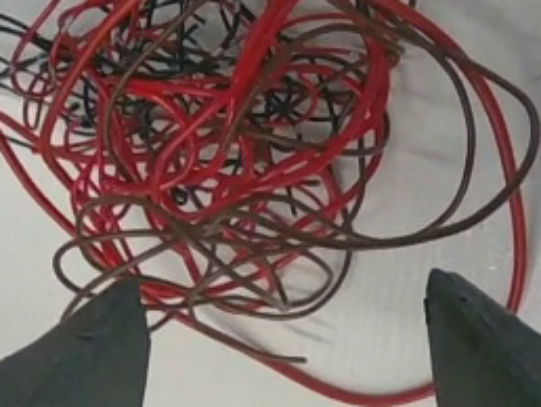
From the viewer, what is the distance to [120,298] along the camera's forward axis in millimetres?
130

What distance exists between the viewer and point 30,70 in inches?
11.97

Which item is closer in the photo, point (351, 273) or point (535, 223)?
point (535, 223)

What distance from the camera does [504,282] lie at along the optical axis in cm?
22.0

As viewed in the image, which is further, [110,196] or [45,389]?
[110,196]

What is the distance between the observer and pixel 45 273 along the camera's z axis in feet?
1.077

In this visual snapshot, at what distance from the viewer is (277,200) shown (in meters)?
0.243

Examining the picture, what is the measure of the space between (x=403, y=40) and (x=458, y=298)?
103 mm

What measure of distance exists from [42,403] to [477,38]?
6.14 inches

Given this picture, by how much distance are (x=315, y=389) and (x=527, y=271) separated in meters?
0.083

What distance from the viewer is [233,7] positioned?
24.0 centimetres

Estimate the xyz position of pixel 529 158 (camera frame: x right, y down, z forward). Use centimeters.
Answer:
(6.6, -1.2, 20.6)

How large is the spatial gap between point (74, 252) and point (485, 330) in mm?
230

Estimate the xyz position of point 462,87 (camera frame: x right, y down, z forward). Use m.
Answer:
(0.050, -0.030, 0.212)

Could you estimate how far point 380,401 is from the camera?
9.85 inches

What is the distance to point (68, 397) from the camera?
0.096 metres
